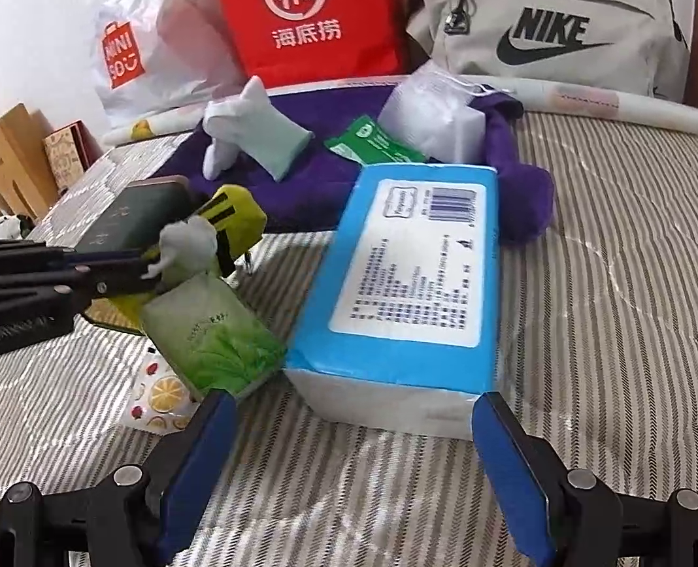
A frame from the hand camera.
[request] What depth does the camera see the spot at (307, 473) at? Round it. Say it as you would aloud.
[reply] nineteen centimetres
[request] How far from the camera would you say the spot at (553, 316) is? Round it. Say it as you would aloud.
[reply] twenty-three centimetres
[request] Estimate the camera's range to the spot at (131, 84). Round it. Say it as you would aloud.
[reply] forty-nine centimetres
